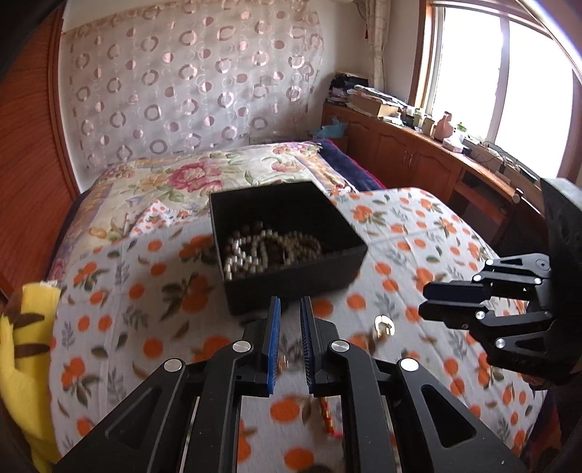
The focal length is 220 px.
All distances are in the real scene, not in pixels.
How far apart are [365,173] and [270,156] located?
0.51 m

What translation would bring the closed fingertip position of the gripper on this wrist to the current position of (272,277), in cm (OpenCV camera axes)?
(-1.3, -1.3, 3.8)

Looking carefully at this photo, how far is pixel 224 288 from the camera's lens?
0.16 meters

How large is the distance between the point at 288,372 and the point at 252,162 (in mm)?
1082

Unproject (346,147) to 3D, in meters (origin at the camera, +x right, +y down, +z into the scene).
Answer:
(0.492, -0.885, 1.793)

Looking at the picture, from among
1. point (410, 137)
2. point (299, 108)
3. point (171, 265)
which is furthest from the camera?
point (299, 108)

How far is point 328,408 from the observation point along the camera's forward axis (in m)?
0.14

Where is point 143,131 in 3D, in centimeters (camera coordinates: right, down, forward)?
(-125.1, -98.1, 140.4)

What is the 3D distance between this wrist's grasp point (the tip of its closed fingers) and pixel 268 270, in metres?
0.04

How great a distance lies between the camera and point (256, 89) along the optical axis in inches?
62.74

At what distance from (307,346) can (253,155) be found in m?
1.22

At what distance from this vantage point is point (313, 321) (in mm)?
94

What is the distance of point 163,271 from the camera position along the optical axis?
22.1 centimetres

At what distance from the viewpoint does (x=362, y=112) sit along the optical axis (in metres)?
1.55

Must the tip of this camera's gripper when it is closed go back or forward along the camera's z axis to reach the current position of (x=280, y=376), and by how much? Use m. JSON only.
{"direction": "forward", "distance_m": 0.027}

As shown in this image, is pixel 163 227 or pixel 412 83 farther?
pixel 412 83

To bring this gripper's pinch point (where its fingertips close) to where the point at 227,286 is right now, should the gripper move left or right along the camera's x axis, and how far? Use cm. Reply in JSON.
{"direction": "left", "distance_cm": 4.6}

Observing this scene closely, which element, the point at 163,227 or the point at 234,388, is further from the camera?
the point at 163,227

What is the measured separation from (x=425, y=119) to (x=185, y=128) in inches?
77.63

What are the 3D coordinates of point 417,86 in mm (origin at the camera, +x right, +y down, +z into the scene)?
(1084, -1378, 1302)

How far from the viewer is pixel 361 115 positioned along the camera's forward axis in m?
1.55

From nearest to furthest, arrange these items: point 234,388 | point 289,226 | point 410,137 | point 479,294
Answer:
point 234,388
point 479,294
point 289,226
point 410,137

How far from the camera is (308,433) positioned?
123mm

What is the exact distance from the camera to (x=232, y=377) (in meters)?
0.06

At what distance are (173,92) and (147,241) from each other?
181.2cm

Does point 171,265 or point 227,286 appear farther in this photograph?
point 171,265

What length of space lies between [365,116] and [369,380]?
6.267 feet
